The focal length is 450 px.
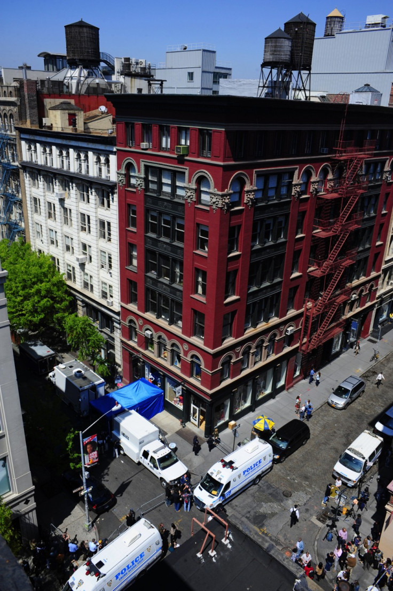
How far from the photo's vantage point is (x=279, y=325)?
41688 millimetres

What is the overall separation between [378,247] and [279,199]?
22.2 m

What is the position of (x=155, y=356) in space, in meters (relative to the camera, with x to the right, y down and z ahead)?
(-3.81, 5.58, 41.66)

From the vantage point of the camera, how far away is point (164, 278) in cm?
3850

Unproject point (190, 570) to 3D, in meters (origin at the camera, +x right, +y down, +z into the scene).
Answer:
(-0.22, 10.63, 17.48)

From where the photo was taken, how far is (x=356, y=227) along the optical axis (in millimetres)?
44906

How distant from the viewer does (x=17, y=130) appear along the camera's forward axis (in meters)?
52.0

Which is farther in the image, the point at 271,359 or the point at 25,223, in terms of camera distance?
the point at 25,223

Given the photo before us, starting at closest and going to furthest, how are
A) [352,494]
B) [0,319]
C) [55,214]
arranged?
1. [0,319]
2. [352,494]
3. [55,214]

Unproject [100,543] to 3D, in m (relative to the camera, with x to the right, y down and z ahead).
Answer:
(-5.88, 15.17, 27.75)

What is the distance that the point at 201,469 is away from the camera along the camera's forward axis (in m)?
35.2

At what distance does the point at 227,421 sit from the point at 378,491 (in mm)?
12920

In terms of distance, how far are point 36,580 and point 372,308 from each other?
4624 centimetres

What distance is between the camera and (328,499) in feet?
108

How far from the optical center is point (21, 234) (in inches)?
2282

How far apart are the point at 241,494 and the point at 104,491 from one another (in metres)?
9.96

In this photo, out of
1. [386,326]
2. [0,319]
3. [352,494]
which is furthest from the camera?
[386,326]

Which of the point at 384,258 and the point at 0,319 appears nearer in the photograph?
the point at 0,319

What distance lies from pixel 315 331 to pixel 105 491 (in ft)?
85.7

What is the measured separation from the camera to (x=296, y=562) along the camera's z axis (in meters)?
27.7

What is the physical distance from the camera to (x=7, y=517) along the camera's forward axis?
2352cm

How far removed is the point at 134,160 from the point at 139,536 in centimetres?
2763

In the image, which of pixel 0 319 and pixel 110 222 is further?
pixel 110 222
